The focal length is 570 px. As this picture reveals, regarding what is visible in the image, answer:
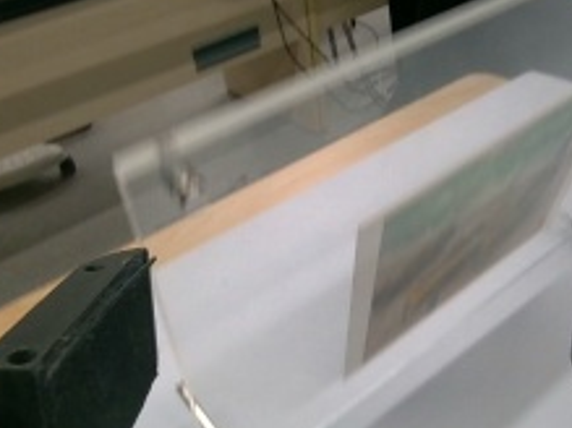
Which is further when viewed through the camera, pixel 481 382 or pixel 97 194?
pixel 97 194

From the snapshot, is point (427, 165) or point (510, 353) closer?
point (427, 165)

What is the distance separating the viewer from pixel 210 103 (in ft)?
7.157

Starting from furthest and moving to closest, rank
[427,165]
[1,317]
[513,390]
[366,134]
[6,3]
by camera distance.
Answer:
[6,3] > [1,317] > [513,390] > [427,165] > [366,134]

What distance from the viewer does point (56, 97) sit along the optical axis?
138.6 cm

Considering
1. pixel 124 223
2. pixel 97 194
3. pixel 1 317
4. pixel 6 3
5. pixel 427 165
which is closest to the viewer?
pixel 427 165

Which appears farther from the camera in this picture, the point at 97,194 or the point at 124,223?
the point at 97,194

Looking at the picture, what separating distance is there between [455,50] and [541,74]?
2.53 inches

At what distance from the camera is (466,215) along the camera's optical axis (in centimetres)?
27.1

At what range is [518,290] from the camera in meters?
0.393

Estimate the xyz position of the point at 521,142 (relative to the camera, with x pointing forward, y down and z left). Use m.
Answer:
(0.264, -0.034, -0.110)

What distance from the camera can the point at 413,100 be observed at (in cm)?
22.3

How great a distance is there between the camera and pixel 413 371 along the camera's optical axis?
0.351 m

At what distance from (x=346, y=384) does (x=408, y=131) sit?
0.185 meters

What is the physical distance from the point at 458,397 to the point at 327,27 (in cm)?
156.1

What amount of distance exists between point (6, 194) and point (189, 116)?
67.1 cm

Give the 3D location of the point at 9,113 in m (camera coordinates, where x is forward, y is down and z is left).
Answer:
(1.338, -0.230, 0.635)

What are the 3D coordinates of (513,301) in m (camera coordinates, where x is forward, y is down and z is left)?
(0.386, 0.061, -0.159)

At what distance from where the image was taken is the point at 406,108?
223mm

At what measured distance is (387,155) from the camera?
229 millimetres

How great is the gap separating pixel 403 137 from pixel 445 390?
0.182m

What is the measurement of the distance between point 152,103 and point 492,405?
2.094m

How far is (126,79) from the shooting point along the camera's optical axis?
147.1 cm
